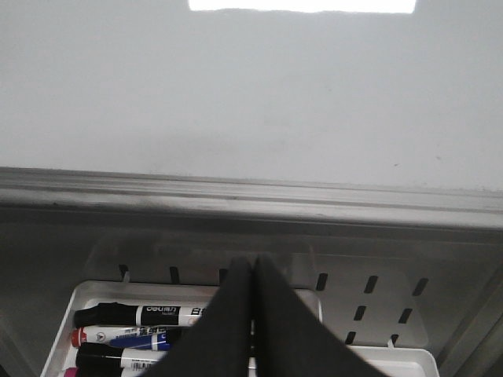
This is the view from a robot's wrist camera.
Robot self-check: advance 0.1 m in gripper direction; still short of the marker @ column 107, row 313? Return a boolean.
true
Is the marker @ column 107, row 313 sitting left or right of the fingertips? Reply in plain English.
The marker @ column 107, row 313 lies to the gripper's left.
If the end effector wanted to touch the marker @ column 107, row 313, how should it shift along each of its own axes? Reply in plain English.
Shift 0.114 m left, 0.134 m down and 0.152 m forward.
